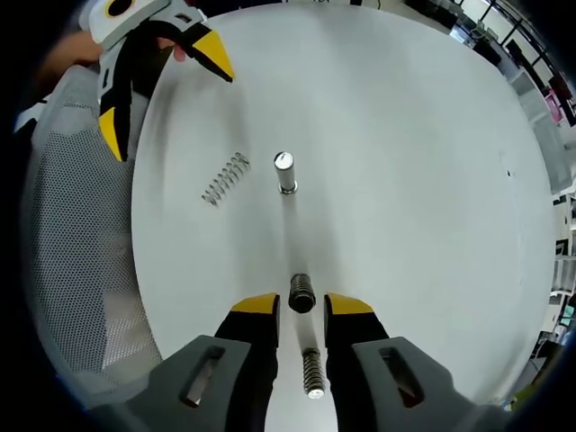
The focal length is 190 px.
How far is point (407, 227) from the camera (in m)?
0.160
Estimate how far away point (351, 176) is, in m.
0.168
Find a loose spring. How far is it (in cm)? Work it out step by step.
Position in the image: (225, 179)
Opposite edges: (206, 203), (245, 156)
Size in pixels = √((245 − 206)² + (203 − 156)²) = 61 px
Actual size ≈ 5.7 cm
Distance from the camera = focal length × actual size / size in pixels = 190 × 5.7 / 61 = 17.8 cm
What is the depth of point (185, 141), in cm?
17.5
